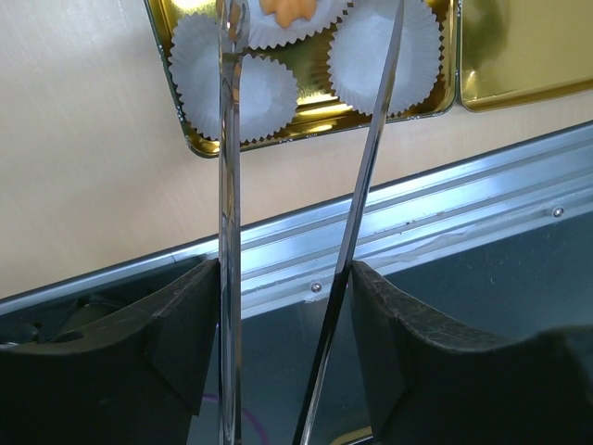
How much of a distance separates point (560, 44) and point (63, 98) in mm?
361

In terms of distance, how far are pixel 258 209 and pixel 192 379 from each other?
0.200m

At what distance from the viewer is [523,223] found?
1.133 ft

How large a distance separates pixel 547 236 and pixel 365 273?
323 mm

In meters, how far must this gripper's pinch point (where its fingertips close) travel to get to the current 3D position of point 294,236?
0.165

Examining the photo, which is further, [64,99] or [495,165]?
[495,165]

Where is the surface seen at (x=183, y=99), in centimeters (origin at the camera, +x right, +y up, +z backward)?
(-6.9, 7.6, -21.5)

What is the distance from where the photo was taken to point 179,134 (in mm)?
262

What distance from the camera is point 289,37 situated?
0.221 meters

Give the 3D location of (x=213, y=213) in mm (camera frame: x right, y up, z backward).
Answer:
(-69, 11, -295)

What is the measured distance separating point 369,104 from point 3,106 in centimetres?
24.2

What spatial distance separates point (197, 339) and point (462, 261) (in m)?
0.308

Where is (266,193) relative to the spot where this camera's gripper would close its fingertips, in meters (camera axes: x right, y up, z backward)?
(-0.021, 0.044, -0.144)

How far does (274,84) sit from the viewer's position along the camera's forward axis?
0.760 ft

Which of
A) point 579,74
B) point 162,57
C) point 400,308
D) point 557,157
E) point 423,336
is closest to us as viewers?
point 423,336

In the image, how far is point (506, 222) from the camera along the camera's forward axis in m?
0.341

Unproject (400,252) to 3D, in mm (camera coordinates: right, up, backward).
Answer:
(95, -23, -339)

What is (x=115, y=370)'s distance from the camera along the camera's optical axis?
64 millimetres

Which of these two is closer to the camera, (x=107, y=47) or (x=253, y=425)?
(x=107, y=47)

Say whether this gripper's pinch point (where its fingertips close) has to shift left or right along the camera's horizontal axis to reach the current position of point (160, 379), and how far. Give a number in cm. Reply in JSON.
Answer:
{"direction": "left", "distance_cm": 2.7}

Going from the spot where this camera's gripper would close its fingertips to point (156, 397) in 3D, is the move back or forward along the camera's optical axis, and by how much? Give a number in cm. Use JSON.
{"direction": "back", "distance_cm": 6.7}

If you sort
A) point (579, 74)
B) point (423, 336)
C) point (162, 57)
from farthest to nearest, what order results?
point (579, 74)
point (162, 57)
point (423, 336)

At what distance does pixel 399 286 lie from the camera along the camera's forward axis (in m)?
0.356

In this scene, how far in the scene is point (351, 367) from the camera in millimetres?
396

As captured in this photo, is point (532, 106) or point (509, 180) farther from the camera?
point (509, 180)

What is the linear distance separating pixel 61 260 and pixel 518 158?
39.5cm

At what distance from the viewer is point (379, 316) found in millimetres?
94
